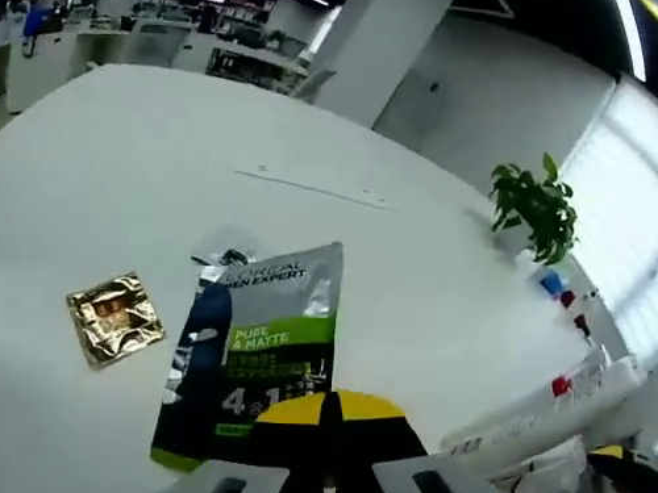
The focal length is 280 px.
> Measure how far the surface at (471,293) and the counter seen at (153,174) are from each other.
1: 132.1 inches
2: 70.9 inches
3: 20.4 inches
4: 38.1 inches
3: 20.4 inches
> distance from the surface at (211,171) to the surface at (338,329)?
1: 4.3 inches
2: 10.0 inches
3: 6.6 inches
2: 10.0 inches
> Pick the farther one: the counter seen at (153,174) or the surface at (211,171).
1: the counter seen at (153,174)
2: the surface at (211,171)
2: the surface at (211,171)
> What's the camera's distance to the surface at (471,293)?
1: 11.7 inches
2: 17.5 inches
2: 17.5 inches
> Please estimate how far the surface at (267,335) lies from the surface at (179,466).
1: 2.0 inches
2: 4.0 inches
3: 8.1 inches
2: 4.0 inches
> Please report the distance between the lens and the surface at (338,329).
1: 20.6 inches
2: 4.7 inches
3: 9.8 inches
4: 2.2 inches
3: 9.8 inches
